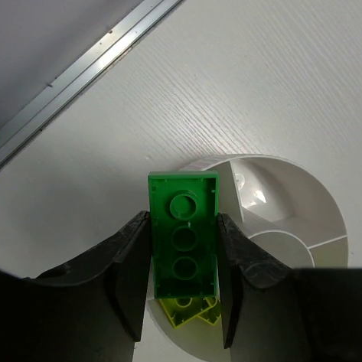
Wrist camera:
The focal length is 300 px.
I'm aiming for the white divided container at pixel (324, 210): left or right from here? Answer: Horizontally, the white divided container at pixel (324, 210) is offset from the gripper to the right.
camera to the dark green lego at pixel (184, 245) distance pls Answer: Relative to the camera, the dark green lego at pixel (184, 245) sits at a depth of 14.3cm.
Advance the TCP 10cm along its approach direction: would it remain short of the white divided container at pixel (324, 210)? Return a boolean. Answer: False
